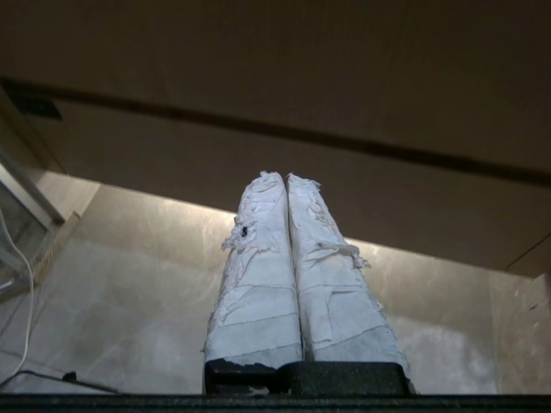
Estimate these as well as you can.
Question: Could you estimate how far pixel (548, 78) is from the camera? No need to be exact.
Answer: 43 centimeters.

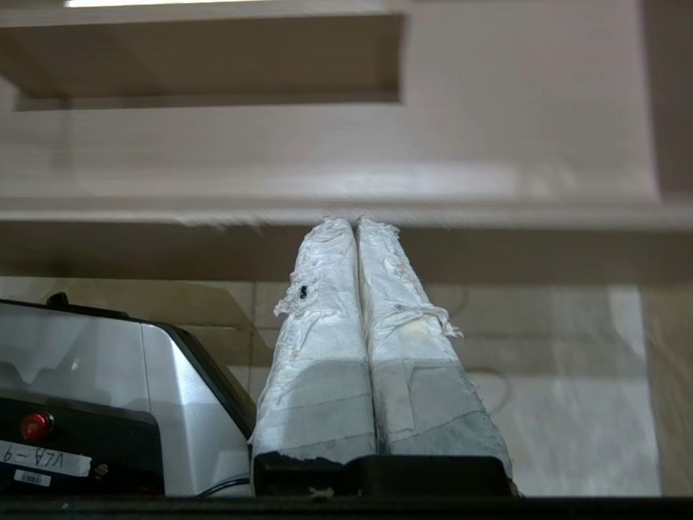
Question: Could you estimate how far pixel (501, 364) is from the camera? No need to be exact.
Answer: 68 centimeters.

